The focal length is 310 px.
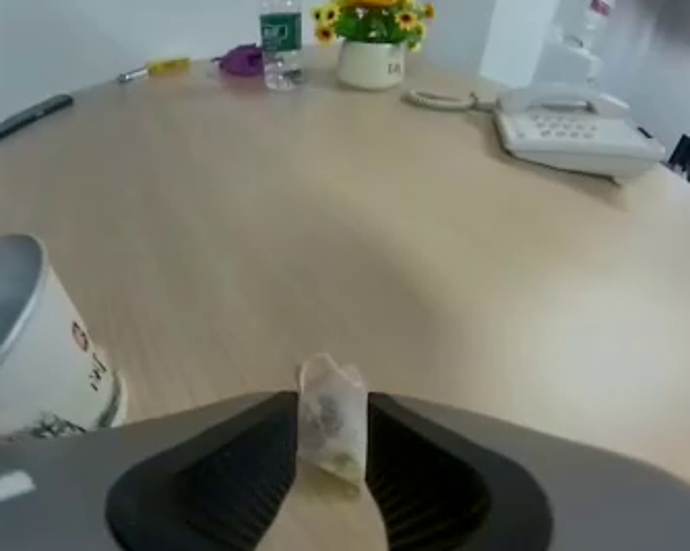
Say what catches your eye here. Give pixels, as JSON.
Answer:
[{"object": "cup", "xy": [3, 333]}]

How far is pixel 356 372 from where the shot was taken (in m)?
0.161

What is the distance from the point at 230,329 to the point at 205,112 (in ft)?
1.204

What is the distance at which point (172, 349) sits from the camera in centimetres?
16.0

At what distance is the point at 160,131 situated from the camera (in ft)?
1.139

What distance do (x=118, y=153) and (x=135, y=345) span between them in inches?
11.03

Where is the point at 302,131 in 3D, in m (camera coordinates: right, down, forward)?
(-0.051, -0.175, 0.351)

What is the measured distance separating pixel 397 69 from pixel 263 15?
0.789 feet

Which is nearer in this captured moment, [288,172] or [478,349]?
[478,349]

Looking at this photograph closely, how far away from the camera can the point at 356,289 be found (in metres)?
0.199

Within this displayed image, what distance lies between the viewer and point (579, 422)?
0.467 feet

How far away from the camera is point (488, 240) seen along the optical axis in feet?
0.783

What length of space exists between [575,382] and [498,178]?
224 millimetres

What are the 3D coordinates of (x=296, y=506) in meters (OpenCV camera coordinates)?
(-0.020, 0.098, 0.116)

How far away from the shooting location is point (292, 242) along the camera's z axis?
224 millimetres

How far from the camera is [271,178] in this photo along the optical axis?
279 mm

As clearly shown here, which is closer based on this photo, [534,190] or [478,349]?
[478,349]

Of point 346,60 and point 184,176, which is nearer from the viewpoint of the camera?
point 184,176
